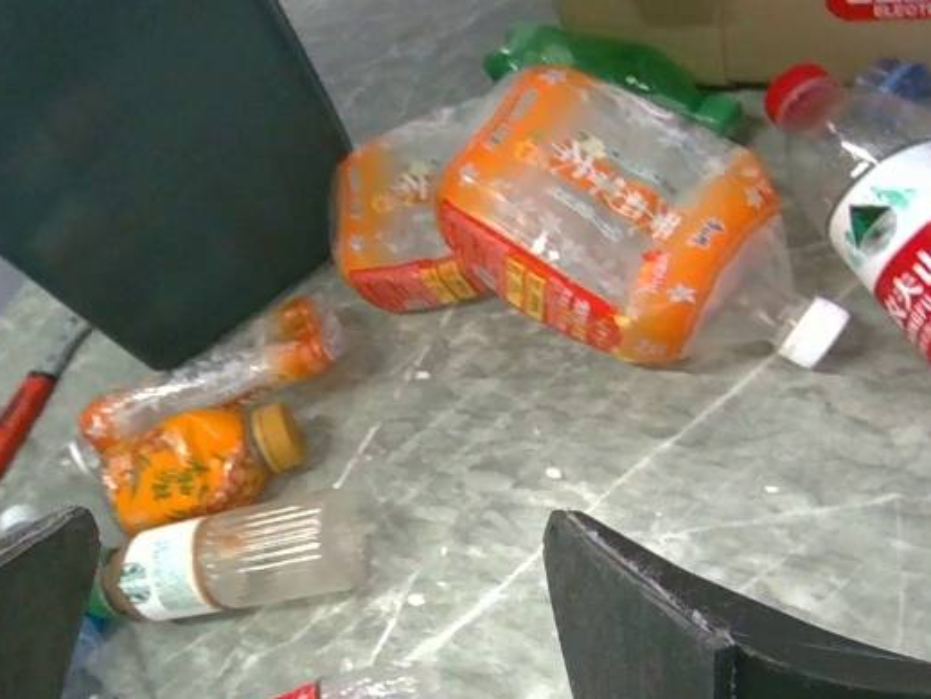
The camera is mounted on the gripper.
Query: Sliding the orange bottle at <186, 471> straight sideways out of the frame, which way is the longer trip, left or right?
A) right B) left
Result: A
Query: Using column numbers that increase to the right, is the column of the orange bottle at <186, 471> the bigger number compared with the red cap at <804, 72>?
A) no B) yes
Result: A
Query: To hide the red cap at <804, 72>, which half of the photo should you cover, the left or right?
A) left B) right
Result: B
